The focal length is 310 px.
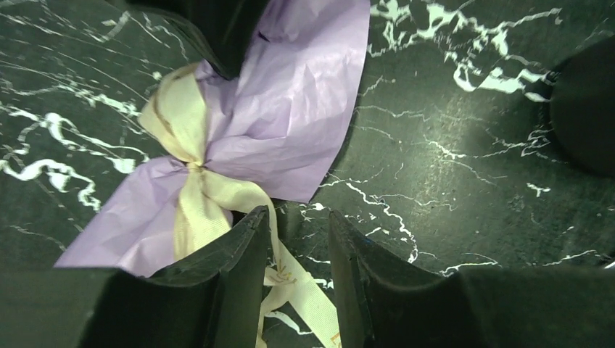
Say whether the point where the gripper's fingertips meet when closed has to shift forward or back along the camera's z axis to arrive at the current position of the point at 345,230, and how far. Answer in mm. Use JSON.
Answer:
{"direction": "back", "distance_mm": 38}

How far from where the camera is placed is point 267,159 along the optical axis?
0.199 metres

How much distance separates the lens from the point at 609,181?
227 millimetres

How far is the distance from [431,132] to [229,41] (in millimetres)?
159

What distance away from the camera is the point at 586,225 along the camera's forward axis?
0.227m

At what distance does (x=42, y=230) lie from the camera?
267 millimetres

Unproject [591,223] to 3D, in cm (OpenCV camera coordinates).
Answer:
(21.2, 3.4, 22.7)

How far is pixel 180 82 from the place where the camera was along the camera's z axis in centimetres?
20.8

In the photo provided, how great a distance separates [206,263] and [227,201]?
4.72 inches

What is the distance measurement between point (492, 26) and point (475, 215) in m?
0.145

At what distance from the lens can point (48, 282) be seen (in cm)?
3.3

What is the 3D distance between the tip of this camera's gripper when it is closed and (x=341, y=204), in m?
0.101

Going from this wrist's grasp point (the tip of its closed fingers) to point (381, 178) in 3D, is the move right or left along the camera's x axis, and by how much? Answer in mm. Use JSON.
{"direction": "right", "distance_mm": 64}

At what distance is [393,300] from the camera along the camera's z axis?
4.6cm

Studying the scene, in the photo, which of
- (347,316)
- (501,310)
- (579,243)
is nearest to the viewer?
(501,310)

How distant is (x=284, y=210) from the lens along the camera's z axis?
24.9cm

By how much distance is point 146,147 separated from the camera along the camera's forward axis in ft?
0.855

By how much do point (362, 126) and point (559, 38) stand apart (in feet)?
0.527

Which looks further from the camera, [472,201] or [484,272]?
[472,201]

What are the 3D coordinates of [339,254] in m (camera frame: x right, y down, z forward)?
(0.013, 0.027, 0.108)

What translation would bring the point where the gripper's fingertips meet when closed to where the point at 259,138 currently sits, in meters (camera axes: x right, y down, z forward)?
(-0.024, -0.042, 0.044)

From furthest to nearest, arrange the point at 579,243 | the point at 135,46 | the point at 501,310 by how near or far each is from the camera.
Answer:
the point at 135,46
the point at 579,243
the point at 501,310

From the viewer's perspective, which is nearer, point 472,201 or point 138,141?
point 472,201

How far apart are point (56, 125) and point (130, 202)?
4.96 inches

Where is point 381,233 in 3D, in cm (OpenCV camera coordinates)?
(6.1, 4.3, 24.1)
